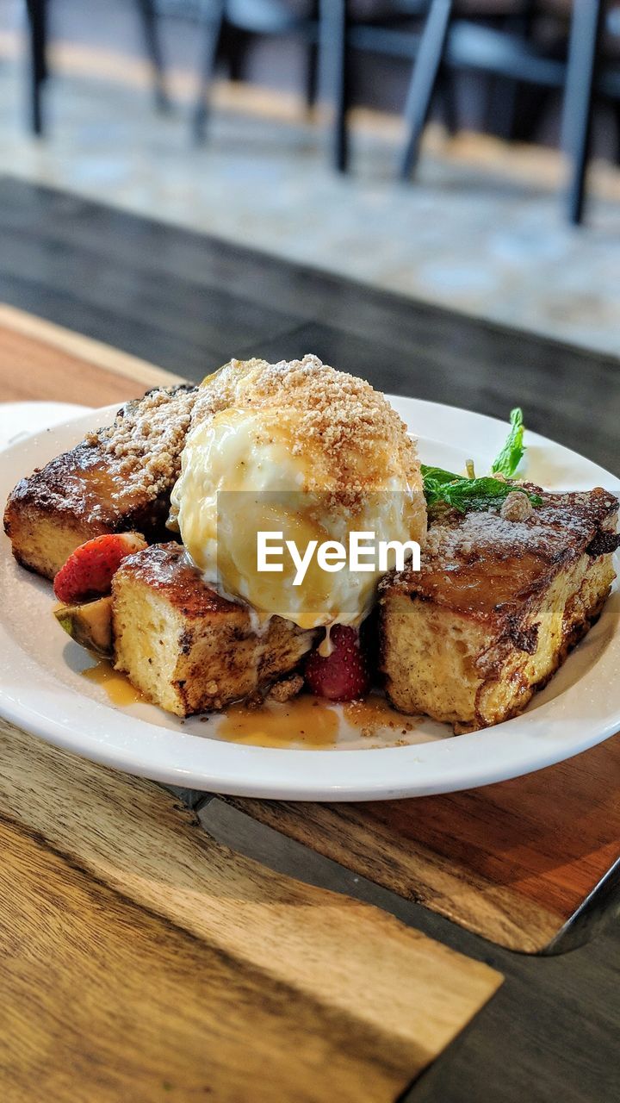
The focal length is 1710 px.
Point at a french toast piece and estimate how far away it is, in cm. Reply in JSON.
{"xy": [494, 607], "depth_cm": 41.8}
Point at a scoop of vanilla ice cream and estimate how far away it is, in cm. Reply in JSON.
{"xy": [294, 484], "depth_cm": 42.5}
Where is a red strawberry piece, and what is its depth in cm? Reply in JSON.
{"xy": [94, 566], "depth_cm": 44.6}
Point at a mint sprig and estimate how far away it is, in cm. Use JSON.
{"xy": [467, 489], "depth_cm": 46.5}
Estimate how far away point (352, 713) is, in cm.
43.5
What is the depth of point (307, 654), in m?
0.442
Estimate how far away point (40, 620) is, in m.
0.456
